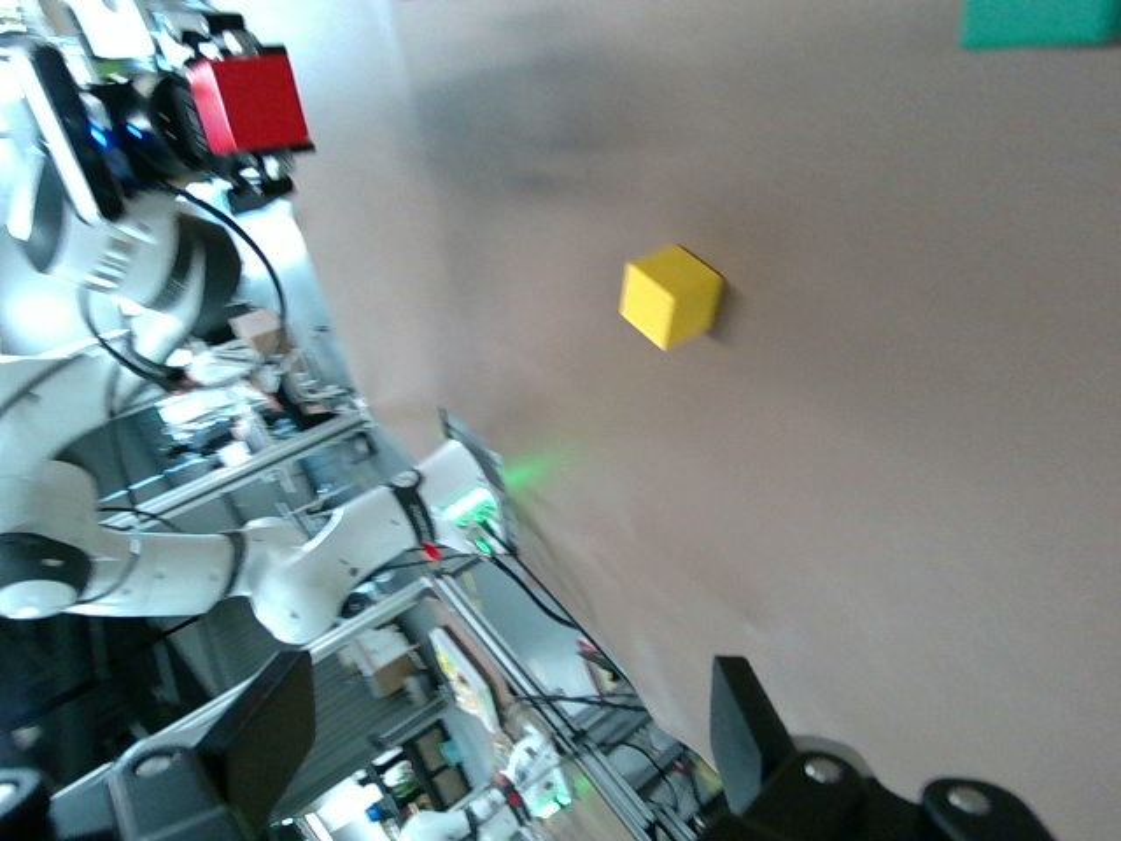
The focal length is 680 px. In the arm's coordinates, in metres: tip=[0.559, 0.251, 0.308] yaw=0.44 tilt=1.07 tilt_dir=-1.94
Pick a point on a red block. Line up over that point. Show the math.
Red block: at (247, 97)
Where the gripper would land: (1084, 263)
Offset right in the image ≈ -0.381 m
Offset up in the image ≈ 0.019 m
Image right, in the arm's axes = (cos(yaw), sin(yaw)) = (cos(0.44), sin(0.44)) = (0.905, 0.426)
Image up, in the arm's axes = (-sin(yaw), cos(yaw)) = (-0.426, 0.905)
Move = offset right · image right + offset up · image up = -0.381 · (0.905, 0.426) + 0.019 · (-0.426, 0.905) = (-0.353, -0.145) m
Target = tip + move = (0.559, 0.251) + (-0.353, -0.145) = (0.206, 0.106) m
Length of the move = √((-0.353)² + (-0.145)²) = 0.382 m
Lined up before moving (within 0.02 m)? 0.382 ≥ 0.02, so no
